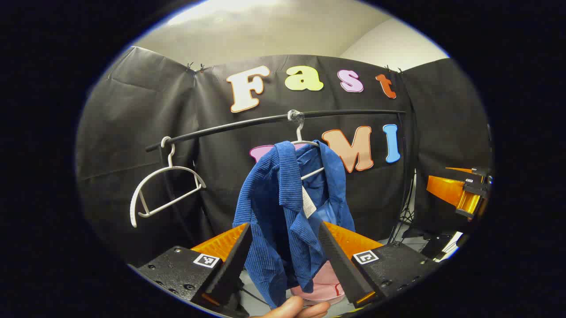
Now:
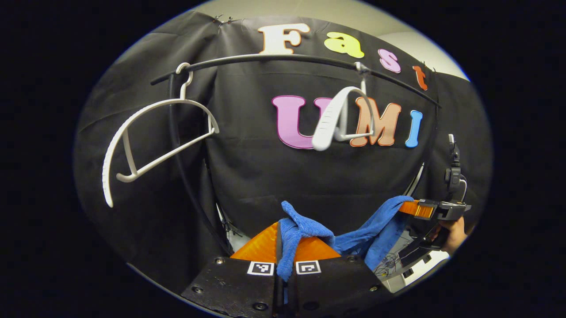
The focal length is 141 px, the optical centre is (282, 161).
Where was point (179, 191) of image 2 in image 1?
[182, 234]
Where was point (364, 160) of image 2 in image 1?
[348, 188]
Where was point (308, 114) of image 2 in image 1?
hidden
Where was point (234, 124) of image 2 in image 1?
[221, 178]
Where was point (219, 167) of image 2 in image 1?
[215, 215]
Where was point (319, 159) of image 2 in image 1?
hidden
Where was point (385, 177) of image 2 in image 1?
[375, 198]
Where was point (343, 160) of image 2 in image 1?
hidden
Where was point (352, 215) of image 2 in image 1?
hidden
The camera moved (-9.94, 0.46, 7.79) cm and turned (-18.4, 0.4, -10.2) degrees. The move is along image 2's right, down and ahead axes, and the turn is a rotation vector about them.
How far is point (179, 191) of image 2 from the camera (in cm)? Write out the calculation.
Match in image 1: (182, 234)
Lens distortion: too large to triangulate
Depth by eye ≈ 41.1 cm
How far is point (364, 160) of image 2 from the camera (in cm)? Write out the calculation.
Match in image 1: (348, 188)
Lens distortion: too large to triangulate
Depth by eye ≈ 68.0 cm
